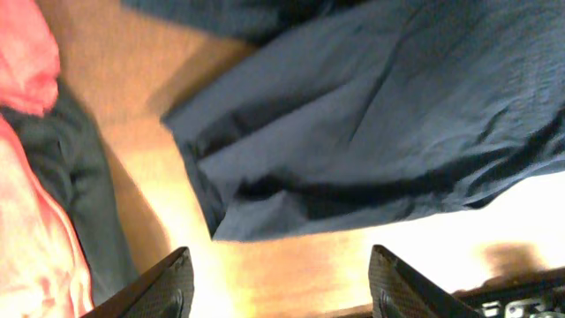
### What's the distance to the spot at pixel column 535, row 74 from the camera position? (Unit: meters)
0.346 m or so.

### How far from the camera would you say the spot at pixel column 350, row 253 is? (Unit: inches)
Around 15.8 in.

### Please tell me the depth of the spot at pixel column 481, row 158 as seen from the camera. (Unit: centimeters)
35.5 cm or so.

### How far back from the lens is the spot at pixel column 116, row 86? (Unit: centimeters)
Estimated at 30.8 cm.

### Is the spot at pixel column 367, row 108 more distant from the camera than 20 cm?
Yes.

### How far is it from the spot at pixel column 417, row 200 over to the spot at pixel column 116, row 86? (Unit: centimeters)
Roughly 37.3 cm.

